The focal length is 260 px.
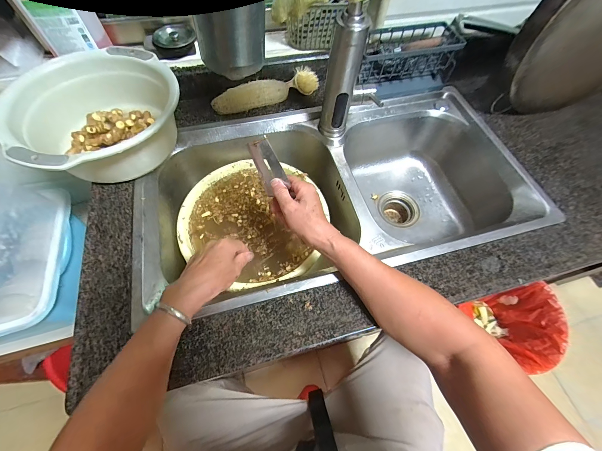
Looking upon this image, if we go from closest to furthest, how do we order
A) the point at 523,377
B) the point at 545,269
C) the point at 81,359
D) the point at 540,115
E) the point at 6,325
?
the point at 523,377
the point at 81,359
the point at 545,269
the point at 6,325
the point at 540,115

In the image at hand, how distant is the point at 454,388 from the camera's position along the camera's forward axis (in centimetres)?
30.7

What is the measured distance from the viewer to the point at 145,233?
17.41 inches

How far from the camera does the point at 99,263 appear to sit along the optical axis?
40.6 centimetres

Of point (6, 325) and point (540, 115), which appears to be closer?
point (6, 325)

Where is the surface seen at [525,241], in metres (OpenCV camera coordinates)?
(0.385, 0.028, 0.452)

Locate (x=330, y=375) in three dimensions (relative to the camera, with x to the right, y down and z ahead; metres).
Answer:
(0.113, 0.582, 1.025)

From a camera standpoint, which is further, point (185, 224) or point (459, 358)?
point (185, 224)

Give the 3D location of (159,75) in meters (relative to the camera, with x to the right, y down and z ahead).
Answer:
(-0.253, -0.267, 0.469)

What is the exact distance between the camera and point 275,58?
23.03 inches

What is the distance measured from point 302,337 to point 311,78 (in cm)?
53.5

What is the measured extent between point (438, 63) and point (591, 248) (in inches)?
18.52

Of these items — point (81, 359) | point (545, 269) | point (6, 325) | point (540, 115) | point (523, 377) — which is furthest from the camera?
point (540, 115)

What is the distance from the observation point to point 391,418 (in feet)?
1.73

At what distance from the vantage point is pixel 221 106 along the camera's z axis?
547 mm

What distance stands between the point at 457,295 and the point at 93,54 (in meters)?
0.74

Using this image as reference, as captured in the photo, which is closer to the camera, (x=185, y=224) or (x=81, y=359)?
(x=81, y=359)

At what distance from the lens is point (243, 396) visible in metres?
0.57

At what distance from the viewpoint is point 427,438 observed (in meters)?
0.50

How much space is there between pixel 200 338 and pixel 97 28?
574mm

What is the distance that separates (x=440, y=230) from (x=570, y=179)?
25.2 cm

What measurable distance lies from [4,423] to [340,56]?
62.46 inches

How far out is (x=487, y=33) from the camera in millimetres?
609
